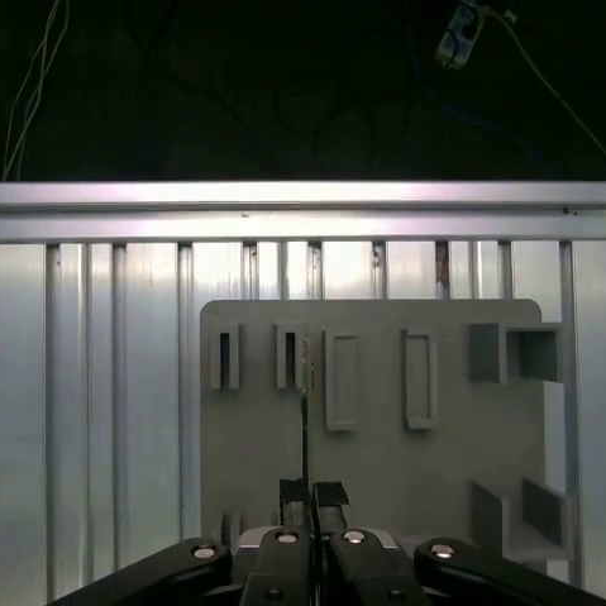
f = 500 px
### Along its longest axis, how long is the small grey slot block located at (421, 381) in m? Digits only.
0.057

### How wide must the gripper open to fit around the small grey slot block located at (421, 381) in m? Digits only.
0.019

